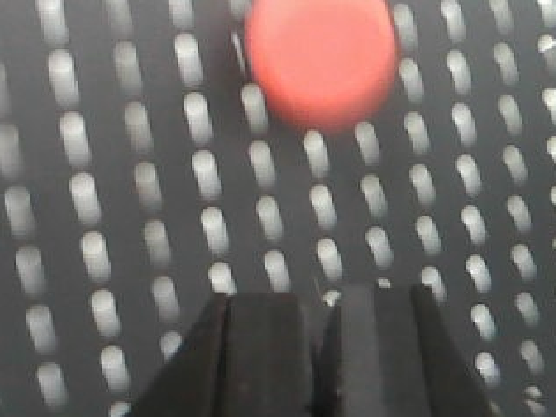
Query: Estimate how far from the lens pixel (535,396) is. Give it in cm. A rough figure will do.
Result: 29 centimeters
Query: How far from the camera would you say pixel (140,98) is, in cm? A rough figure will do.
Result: 23 centimeters
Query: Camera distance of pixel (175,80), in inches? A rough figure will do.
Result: 9 inches
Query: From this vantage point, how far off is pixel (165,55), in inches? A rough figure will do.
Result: 9 inches
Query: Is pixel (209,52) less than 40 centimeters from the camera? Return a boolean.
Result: true
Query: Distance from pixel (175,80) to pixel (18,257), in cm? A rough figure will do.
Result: 6 centimeters
